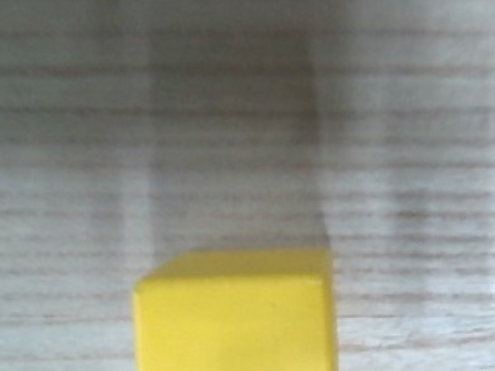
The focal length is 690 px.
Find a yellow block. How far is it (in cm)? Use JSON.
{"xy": [236, 327], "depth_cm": 16.6}
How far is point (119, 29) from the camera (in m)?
0.21
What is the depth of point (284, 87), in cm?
21.1
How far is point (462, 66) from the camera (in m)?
0.21
